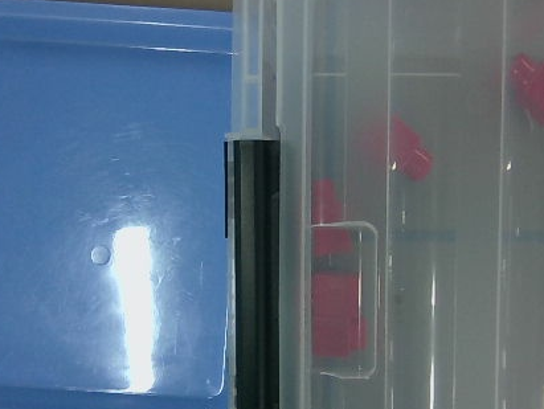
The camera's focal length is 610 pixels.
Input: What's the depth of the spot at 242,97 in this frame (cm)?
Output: It's roughly 32.7 cm from the lens.
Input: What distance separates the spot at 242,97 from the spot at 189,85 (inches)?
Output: approx 7.2 in
